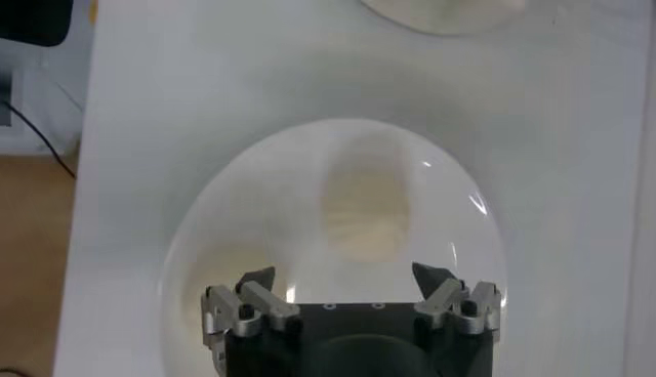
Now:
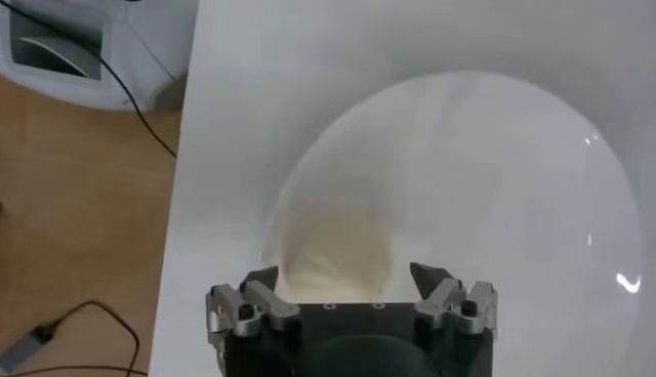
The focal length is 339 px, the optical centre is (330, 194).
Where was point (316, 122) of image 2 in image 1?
[211, 164]
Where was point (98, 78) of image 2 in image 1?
[8, 124]
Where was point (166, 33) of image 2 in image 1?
[86, 79]
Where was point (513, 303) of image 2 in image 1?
hidden
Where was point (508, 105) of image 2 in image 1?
[376, 141]
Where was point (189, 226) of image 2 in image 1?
[89, 269]
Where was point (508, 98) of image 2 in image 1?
[375, 137]
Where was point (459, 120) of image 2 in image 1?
[337, 156]
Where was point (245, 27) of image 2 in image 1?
[140, 84]
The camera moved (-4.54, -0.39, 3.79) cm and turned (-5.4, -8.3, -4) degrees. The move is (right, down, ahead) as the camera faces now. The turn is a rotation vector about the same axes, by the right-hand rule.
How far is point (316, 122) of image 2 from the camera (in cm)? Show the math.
In image 1: (211, 164)
Lens distortion: small
Corrected for the turn = (211, 164) rotated by (5.4, 8.3, 4) degrees = (266, 127)
Disparity in x = 266 - 316 = -50 px
Pixels from centre = 266 - 330 = -64 px
Depth = (focal length * move right - pixels from centre * move ahead) / disparity = (339 * (-4.54) - (-64) * 3.79) / (-50) = (-1539.06 - (-242.56)) / (-50) = -1296.5 / (-50) = 25.9 cm
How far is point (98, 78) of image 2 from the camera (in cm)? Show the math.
In image 1: (8, 124)
Lens distortion: small
Corrected for the turn = (8, 124) rotated by (5.4, 8.3, 4) degrees = (90, 81)
Disparity in x = 90 - 98 = -8 px, too small to triangulate
Estimated depth ≈ 73.4 cm
